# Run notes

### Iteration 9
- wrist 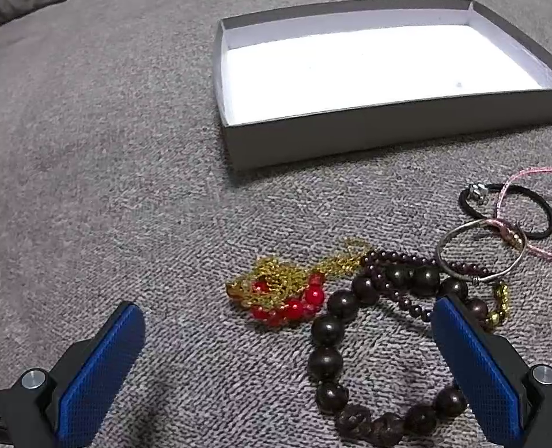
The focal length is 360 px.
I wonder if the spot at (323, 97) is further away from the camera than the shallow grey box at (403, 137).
Yes.
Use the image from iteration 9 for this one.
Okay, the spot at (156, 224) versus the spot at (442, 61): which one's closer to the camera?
spot at (156, 224)

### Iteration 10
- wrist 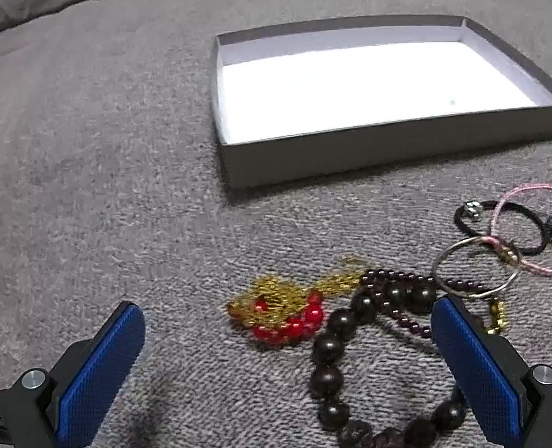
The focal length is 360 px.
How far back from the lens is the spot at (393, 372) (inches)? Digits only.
6
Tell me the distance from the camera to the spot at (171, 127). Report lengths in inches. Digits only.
11
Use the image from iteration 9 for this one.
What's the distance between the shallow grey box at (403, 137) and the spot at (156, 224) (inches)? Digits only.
6
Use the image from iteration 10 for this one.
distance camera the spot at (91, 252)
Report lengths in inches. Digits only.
8
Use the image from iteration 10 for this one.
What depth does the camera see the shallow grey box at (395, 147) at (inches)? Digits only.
8
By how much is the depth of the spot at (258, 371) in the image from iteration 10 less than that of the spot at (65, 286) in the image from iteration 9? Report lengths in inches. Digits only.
1
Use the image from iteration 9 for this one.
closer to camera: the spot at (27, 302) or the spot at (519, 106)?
spot at (27, 302)
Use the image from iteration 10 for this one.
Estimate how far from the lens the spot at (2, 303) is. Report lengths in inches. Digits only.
7
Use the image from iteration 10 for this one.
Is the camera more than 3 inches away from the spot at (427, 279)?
Yes.
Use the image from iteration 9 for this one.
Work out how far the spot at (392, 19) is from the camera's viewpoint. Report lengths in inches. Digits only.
13
